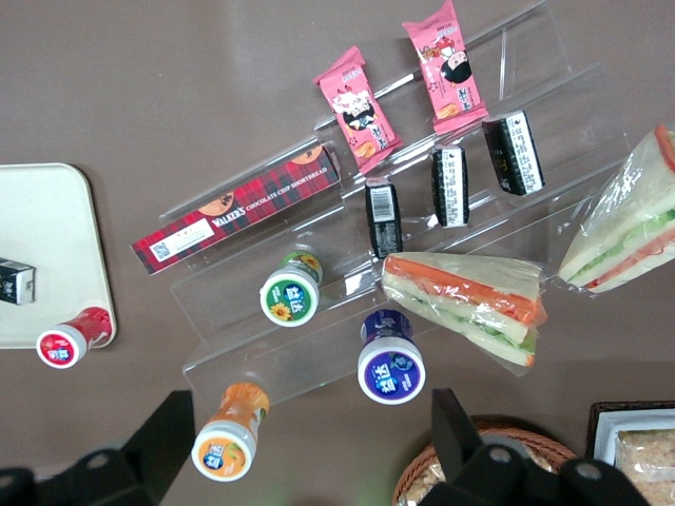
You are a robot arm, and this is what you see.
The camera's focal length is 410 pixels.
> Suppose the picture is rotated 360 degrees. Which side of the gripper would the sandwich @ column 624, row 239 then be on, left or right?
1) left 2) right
2) right
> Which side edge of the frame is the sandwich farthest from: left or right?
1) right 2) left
2) left
